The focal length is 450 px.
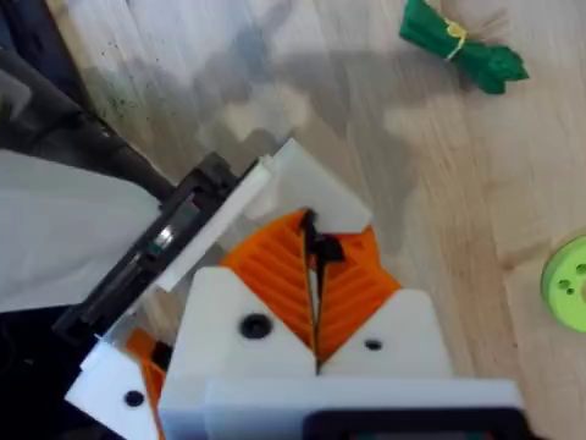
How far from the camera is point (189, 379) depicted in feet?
0.401

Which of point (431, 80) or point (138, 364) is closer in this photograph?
point (138, 364)

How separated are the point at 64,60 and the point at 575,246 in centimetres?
44.5

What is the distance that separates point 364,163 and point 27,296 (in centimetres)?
26.6

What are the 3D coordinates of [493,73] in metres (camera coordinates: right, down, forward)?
(0.147, -0.107, 0.321)

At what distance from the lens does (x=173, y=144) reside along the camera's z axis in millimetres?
378

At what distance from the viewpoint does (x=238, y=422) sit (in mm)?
108

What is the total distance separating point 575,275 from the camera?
368 millimetres

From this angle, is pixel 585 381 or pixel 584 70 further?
pixel 585 381

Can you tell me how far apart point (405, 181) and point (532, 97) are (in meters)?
0.118

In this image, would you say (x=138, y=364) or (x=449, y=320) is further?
(x=449, y=320)

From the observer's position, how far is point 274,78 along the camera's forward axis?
35.6cm

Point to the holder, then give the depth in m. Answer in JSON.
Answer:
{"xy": [283, 183], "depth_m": 0.202}

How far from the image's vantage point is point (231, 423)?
0.355ft

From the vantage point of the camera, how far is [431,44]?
323 millimetres

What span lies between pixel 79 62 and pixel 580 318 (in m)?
0.471

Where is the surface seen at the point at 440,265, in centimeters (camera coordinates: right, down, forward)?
(13.1, 4.1, 39.5)

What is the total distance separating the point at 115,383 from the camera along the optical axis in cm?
23.3
